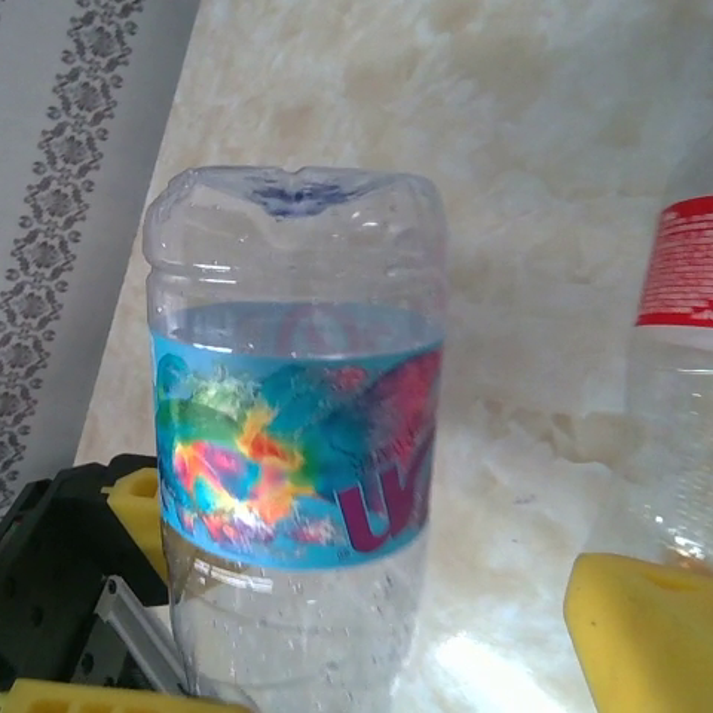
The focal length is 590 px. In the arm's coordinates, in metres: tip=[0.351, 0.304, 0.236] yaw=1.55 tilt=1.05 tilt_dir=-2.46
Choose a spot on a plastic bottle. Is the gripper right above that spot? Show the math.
Plastic bottle: pixel (681, 505)
Spot straight below the gripper: (687, 545)
Gap right in the image ~ 0.001 m
Gap up in the image ~ 0.016 m
Image right, in the arm's axes = (cos(yaw), sin(yaw)) = (cos(1.55), sin(1.55)) = (0.021, 1.000)
Image up, in the arm's axes = (-sin(yaw), cos(yaw)) = (-1.000, 0.021)
Move = gap right * image right + gap up * image up = 0.001 * (0.021, 1.000) + 0.016 * (-1.000, 0.021) = (-0.016, 0.001) m
Target = tip + move = (0.351, 0.304) + (-0.016, 0.001) = (0.335, 0.305) m
Length of the move = sqrt((-0.016)**2 + 0.001**2) = 0.016 m
Lined up (within 0.02 m)? 0.016 < 0.02, so yes
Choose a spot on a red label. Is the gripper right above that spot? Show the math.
Red label: pixel (697, 285)
Spot straight below the gripper: (687, 545)
Gap right in the image ~ 0.033 m
Gap up in the image ~ 0.087 m
Image right, in the arm's axes = (cos(yaw), sin(yaw)) = (cos(1.55), sin(1.55)) = (0.021, 1.000)
Image up, in the arm's axes = (-sin(yaw), cos(yaw)) = (-1.000, 0.021)
Move = gap right * image right + gap up * image up = 0.033 * (0.021, 1.000) + 0.087 * (-1.000, 0.021) = (-0.086, 0.035) m
Target = tip + move = (0.351, 0.304) + (-0.086, 0.035) = (0.265, 0.339) m
Length of the move = sqrt((-0.086)**2 + 0.035**2) = 0.093 m
Lined up (within 0.02 m)? 0.093 >= 0.02, so no
